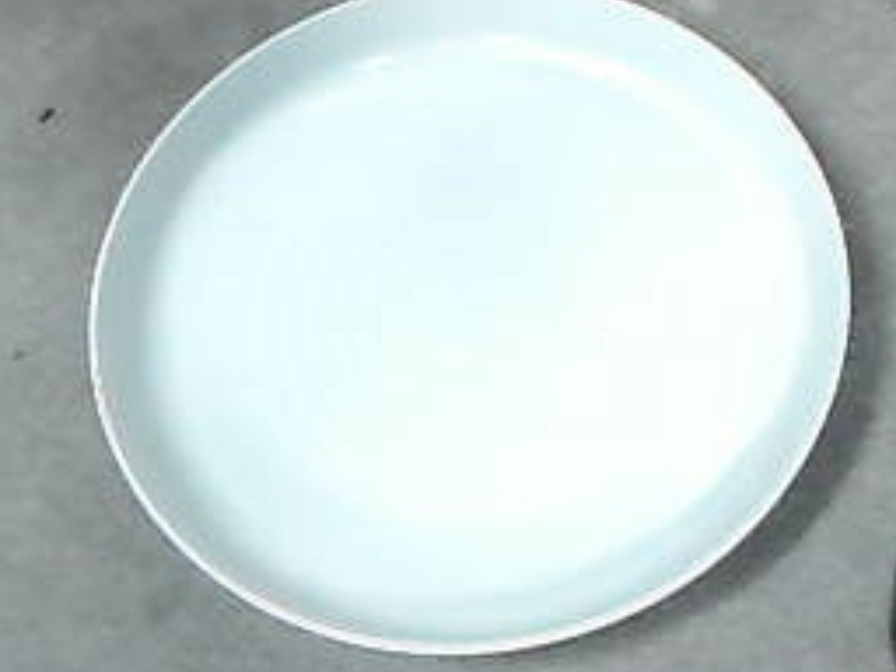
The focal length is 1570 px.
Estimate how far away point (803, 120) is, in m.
0.41
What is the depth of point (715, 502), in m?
0.36
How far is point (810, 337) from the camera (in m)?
0.37
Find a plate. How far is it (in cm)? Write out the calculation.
Pixel: (470, 288)
Edges: (92, 318), (848, 318)
Size in the image = 848 − 92 = 756 px
Actual size ≈ 18.5 cm
Distance from the camera = focal length × actual size ÷ size in the image = 1570 × 18.5 ÷ 756 = 38.4 cm
